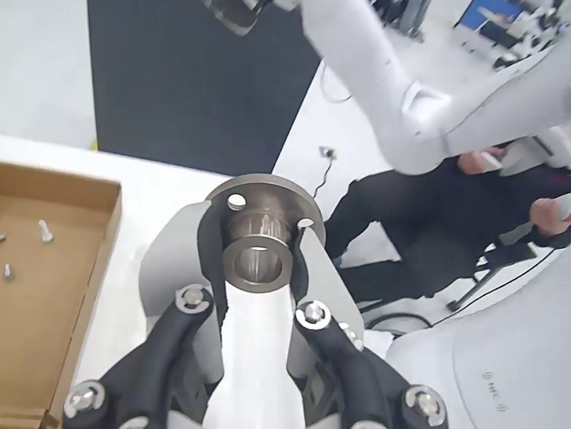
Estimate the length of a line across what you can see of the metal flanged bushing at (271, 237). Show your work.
Actual span ≈ 5.0 cm
Edge pixels: (257, 174), (282, 286)
Span in pixels = √((282 - 257)² + (286 - 174)²) = 115 px
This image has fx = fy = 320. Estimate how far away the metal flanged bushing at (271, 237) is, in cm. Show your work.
Distance from the camera = focal length · actual span / span in pixels = 320 · 5.0 / 115 = 13.9 cm
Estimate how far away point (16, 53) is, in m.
1.877
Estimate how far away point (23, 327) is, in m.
0.378
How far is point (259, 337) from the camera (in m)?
0.463
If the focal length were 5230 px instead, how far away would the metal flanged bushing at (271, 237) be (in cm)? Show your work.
Distance from the camera = focal length · actual span / span in pixels = 5230 · 5.0 / 115 = 227.4 cm
